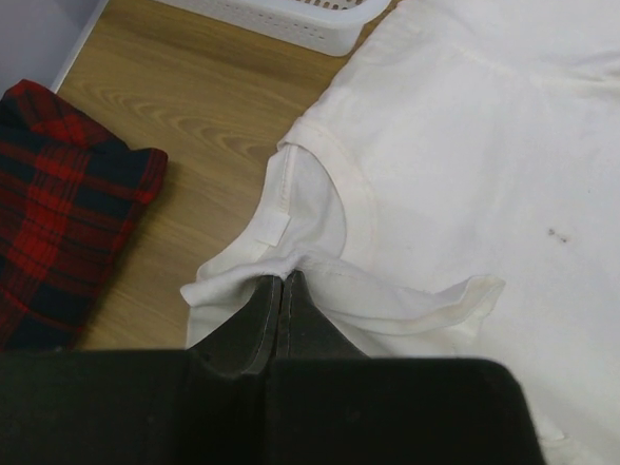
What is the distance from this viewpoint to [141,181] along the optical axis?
0.35m

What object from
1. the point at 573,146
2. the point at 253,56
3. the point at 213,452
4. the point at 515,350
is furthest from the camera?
the point at 253,56

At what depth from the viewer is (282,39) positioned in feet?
1.28

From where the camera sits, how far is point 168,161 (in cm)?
39.3

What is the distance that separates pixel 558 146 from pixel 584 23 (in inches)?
4.81

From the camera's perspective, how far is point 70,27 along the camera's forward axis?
1.490 ft

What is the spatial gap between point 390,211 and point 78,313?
283 millimetres

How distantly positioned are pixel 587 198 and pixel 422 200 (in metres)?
0.13

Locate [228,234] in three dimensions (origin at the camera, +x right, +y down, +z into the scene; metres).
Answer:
(-0.074, 0.002, 0.374)

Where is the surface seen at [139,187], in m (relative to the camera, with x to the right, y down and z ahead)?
(-0.147, -0.039, 0.351)

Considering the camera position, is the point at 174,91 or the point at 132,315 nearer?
the point at 132,315

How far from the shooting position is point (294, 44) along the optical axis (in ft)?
1.31

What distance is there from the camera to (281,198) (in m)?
0.36

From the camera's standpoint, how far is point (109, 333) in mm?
370

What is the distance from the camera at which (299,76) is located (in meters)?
0.39

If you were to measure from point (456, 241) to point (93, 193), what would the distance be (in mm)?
304

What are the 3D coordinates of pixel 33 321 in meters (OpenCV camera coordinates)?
(-0.230, 0.074, 0.337)

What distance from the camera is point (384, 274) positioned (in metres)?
0.35

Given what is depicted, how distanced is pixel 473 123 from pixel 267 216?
0.20m

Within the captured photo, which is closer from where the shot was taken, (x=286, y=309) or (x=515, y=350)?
(x=286, y=309)

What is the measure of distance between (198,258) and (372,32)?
0.874ft

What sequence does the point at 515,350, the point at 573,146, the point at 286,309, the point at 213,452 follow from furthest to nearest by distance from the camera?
1. the point at 573,146
2. the point at 515,350
3. the point at 286,309
4. the point at 213,452

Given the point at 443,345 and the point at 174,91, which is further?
the point at 174,91
